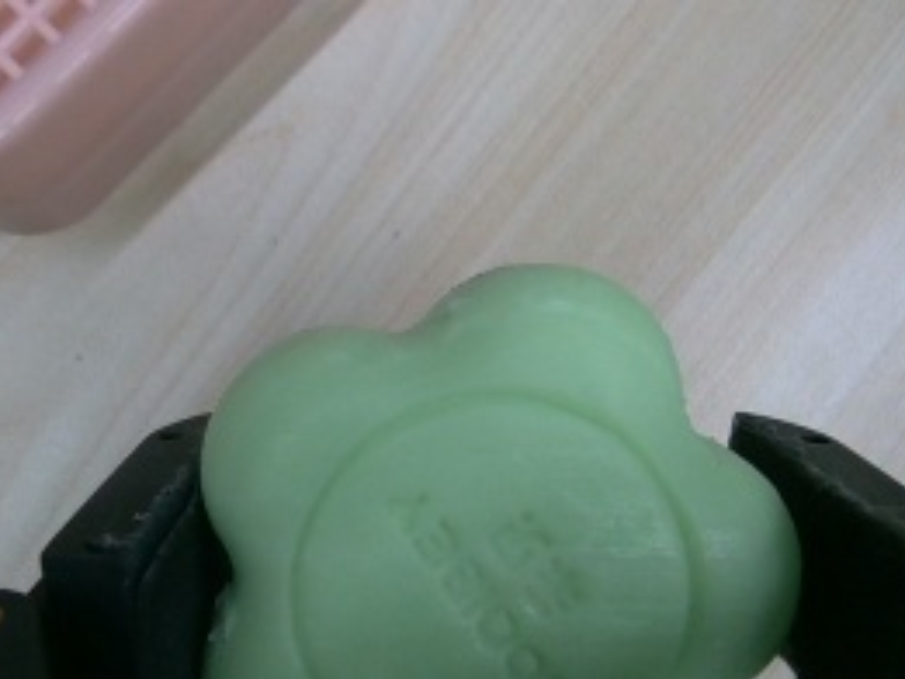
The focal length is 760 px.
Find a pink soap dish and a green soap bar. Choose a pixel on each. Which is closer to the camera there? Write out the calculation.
Pink soap dish: pixel (15, 95), depth ≈ 12.6 cm
Green soap bar: pixel (514, 556), depth ≈ 7.0 cm
Depths: 7.0 < 12.6
Closer to the camera: green soap bar
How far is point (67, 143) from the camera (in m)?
0.135
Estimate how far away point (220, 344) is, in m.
0.157
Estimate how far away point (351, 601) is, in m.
0.071
